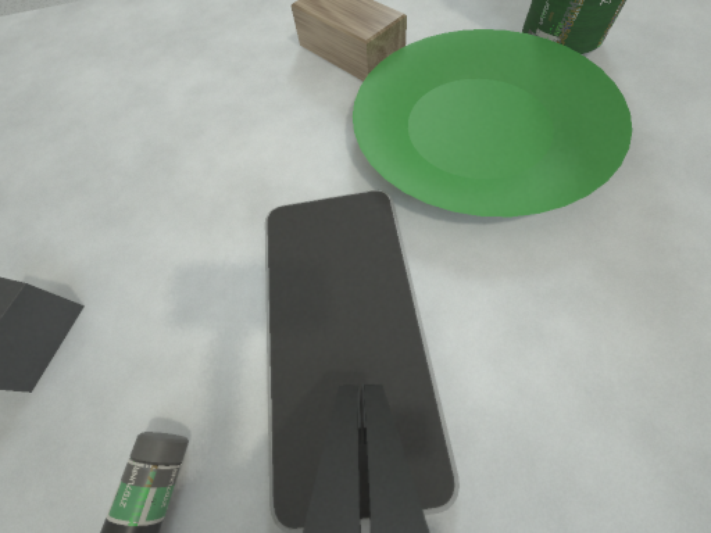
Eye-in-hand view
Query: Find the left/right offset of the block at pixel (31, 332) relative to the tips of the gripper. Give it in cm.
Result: 15.0 cm left
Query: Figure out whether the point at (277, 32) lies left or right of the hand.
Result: left
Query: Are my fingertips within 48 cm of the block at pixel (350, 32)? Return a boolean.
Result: true
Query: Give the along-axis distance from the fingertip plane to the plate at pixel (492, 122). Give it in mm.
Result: approx. 127 mm
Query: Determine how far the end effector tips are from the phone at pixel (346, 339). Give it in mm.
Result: approx. 29 mm
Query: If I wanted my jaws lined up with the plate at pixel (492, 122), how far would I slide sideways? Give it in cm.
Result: 8.2 cm right
